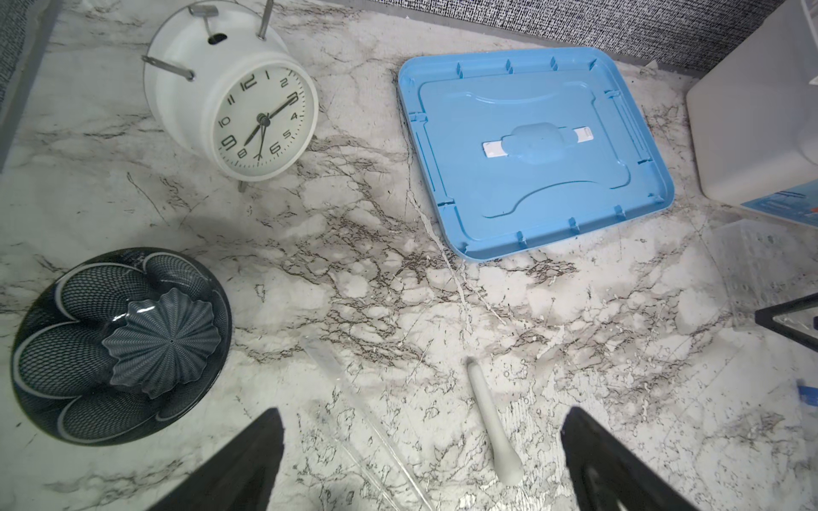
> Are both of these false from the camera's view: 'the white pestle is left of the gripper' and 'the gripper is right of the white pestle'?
yes
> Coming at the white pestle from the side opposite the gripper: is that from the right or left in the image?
right
